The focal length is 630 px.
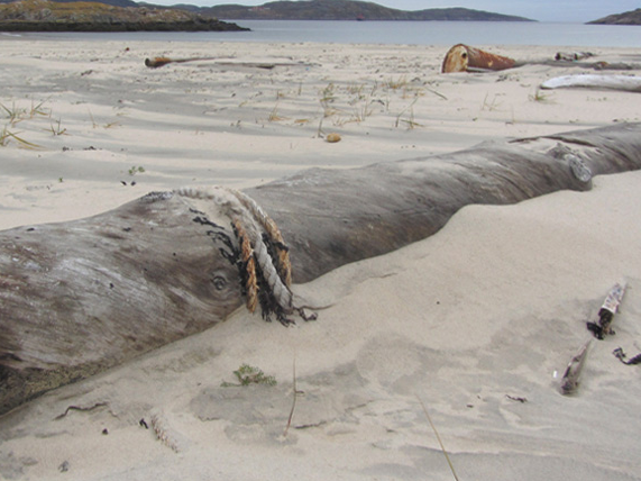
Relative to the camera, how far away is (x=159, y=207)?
2275 millimetres

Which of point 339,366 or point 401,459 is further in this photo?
point 339,366

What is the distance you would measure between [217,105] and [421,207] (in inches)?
193

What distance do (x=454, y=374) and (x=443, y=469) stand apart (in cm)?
52

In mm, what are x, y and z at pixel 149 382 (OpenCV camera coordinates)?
(-503, 416, 1849)

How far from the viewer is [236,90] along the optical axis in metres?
8.61

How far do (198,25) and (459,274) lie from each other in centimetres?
5389

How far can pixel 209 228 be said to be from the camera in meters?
2.20

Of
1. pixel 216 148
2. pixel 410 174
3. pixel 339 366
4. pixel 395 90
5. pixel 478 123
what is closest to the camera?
pixel 339 366

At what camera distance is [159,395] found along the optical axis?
71.2 inches

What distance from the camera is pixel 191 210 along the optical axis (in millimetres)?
2243

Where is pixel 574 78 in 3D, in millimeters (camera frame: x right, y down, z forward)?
(3508, -2267, 8990)

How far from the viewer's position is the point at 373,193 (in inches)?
114

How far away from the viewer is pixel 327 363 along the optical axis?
6.75ft

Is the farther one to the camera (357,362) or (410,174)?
(410,174)

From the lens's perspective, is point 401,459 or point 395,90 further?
point 395,90

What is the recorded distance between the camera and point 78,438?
1.61 meters

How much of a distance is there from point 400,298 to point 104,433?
4.06 ft

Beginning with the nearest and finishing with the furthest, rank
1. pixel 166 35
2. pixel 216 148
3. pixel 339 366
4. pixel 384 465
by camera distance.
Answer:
pixel 384 465 < pixel 339 366 < pixel 216 148 < pixel 166 35

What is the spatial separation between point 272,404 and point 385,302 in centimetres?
75

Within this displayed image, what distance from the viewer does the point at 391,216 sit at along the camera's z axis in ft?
9.30

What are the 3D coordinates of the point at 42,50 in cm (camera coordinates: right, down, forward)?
(-784, -536, 1694)

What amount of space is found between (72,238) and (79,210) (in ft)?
5.08
